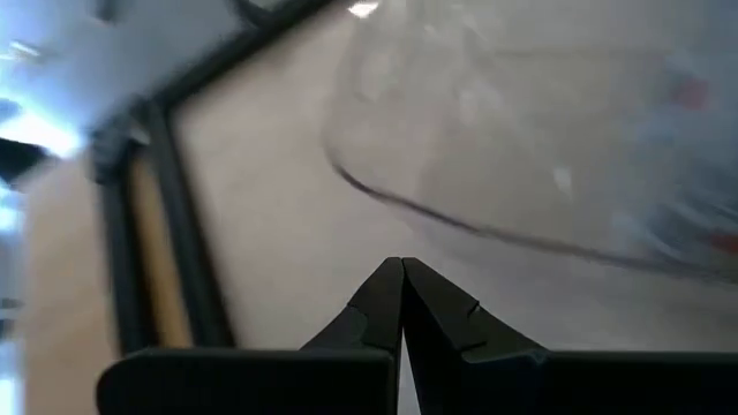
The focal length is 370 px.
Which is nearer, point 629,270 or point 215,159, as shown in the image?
point 629,270

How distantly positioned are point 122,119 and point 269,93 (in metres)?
0.155

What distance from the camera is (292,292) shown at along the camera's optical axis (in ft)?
0.831

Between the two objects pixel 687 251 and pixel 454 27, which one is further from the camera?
pixel 454 27

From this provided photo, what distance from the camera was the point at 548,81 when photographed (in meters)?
0.238

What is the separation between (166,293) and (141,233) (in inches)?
2.61

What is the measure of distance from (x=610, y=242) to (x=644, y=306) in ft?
0.112

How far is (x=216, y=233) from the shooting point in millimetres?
295

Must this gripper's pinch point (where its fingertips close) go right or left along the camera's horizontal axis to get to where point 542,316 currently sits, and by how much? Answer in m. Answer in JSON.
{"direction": "right", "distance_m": 0.080}

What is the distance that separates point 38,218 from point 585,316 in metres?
0.490

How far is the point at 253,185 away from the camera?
29.7 cm

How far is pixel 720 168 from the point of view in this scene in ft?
0.620

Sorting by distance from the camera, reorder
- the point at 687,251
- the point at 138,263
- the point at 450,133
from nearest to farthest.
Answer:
the point at 687,251
the point at 450,133
the point at 138,263

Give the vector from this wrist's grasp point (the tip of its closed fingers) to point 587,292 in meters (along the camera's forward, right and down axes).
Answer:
(0.082, 0.101, 0.023)

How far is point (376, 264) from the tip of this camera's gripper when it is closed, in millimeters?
130

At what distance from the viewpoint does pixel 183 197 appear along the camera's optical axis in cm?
30.6

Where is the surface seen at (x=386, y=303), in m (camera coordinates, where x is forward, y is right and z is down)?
(0.074, 0.003, 0.019)

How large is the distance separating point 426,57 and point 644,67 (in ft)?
0.451

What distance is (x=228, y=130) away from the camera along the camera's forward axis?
32.6cm

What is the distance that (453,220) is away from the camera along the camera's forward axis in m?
0.229

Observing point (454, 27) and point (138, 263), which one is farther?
point (138, 263)

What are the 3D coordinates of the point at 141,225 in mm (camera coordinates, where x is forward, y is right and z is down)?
(321, -200, 13)

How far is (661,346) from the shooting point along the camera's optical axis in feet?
0.571

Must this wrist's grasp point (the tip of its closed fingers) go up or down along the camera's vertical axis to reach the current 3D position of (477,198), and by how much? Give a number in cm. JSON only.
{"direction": "up", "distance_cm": 2.6}

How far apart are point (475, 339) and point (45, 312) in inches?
16.37

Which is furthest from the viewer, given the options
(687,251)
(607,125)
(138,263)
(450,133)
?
(138,263)

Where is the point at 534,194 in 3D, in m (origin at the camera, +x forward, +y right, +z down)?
(0.218, 0.095, -0.010)
